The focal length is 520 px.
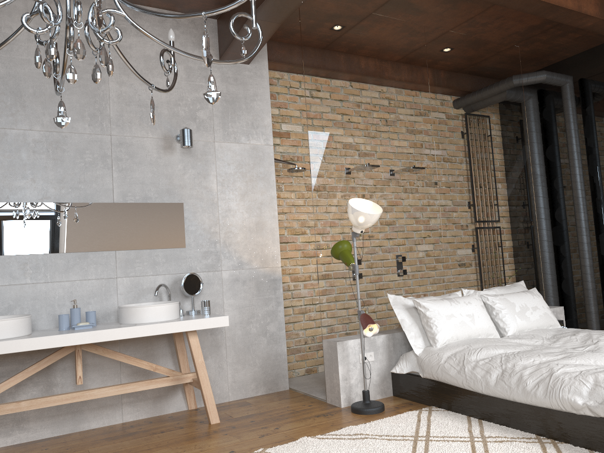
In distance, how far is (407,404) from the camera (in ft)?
13.0

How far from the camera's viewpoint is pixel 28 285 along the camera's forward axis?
3.77m

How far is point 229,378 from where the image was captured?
14.6 ft

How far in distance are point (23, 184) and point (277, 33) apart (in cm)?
270

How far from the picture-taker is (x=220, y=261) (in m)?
4.50

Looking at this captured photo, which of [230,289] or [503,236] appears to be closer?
[230,289]

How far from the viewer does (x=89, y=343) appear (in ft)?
12.1

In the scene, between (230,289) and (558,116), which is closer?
(230,289)

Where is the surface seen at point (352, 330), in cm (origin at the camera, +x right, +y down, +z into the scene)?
(42, 86, 435)

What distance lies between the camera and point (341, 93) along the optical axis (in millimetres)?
4534

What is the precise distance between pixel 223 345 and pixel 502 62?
13.6 ft

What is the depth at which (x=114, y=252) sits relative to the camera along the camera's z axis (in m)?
4.08

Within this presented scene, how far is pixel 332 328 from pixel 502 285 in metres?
2.08

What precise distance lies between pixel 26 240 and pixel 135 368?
126cm

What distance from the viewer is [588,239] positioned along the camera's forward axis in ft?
19.3

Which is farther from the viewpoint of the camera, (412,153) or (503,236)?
(503,236)

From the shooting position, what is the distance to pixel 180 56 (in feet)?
14.8

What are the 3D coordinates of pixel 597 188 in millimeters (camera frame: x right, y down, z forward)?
(3387, -436, 5990)

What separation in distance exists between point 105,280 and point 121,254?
0.23 metres

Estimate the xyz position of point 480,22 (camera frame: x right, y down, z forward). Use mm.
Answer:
(1761, -2011, 5161)

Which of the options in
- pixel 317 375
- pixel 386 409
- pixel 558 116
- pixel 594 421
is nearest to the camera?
pixel 594 421

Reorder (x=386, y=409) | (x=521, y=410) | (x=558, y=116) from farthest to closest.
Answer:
(x=558, y=116)
(x=386, y=409)
(x=521, y=410)

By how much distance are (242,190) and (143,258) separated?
3.44 ft
